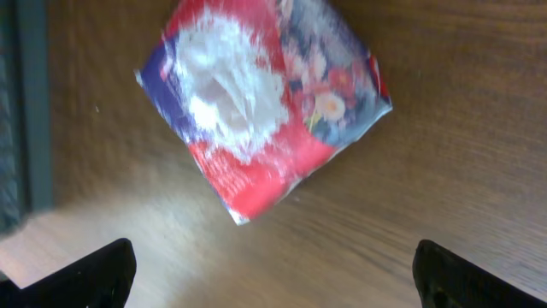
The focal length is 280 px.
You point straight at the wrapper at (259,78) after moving one centimetre left and five centimetres up.
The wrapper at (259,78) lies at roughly fourteen centimetres from the camera.
